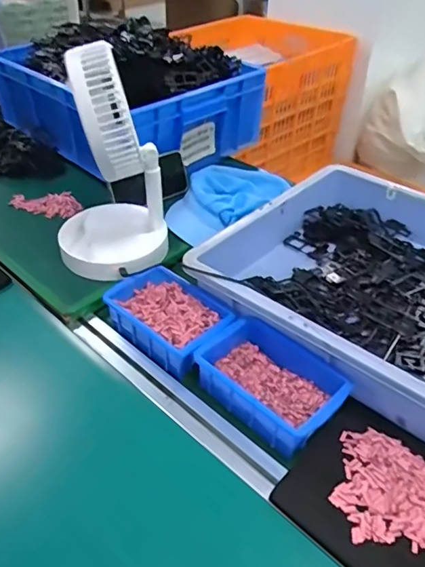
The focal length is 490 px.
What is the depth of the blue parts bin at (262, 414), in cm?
53.7
